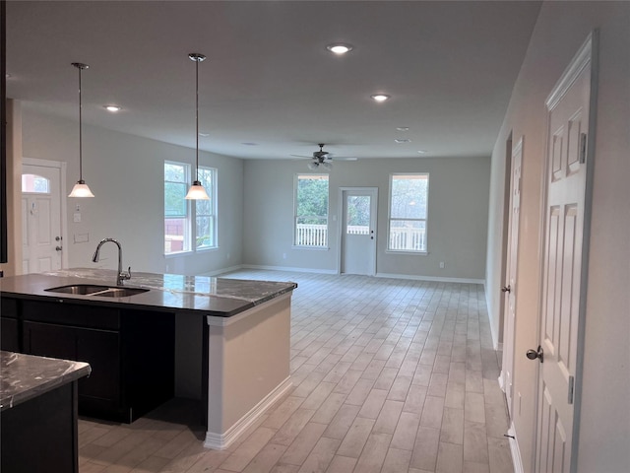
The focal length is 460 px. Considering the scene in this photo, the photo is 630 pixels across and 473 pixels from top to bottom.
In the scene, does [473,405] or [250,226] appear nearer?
[473,405]

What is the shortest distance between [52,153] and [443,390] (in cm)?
526

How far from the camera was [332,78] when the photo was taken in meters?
3.74

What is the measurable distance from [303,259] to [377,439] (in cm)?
762

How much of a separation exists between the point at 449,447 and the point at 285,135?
497 centimetres

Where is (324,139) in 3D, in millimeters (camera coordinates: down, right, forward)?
(-1499, 145, 7090)

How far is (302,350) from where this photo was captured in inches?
190

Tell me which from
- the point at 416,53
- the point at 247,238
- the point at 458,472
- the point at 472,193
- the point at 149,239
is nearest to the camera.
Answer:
the point at 458,472

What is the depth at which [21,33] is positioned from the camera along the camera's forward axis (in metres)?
2.92

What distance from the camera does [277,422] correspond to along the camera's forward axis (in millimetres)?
3230

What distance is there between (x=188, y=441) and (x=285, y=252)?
7809 millimetres

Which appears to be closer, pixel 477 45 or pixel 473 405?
pixel 477 45

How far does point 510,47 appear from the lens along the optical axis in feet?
9.78

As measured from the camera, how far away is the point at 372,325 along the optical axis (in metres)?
5.92

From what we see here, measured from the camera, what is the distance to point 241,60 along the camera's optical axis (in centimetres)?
334

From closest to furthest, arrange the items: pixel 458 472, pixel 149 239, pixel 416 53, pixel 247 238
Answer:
pixel 458 472
pixel 416 53
pixel 149 239
pixel 247 238

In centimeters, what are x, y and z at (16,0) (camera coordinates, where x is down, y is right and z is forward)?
(-125, -159, 244)

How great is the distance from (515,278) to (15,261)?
16.4ft

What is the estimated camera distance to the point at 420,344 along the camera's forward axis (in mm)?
5117

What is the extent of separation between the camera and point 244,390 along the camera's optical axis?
3.11 meters

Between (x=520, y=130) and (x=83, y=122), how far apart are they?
5375 mm

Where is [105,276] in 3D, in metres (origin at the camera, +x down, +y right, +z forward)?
(0.34, -1.80, 3.94)

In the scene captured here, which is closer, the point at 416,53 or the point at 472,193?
the point at 416,53
